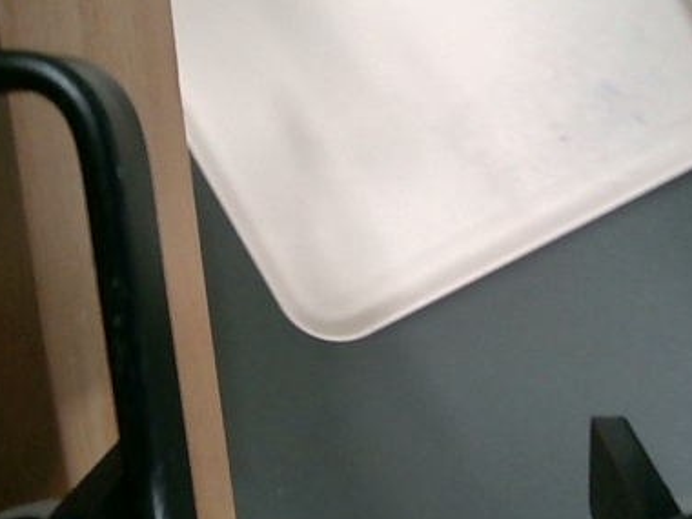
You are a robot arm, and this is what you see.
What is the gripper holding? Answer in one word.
nothing
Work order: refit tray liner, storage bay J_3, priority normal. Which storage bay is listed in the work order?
J_3
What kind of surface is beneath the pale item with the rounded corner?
a plain dark grey surface
Let me know the depth of the spot at <128, 297>. Report lengths in centimetres. Answer in JSON.
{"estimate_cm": 11.9}
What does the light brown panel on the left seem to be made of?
wood or wood laminate
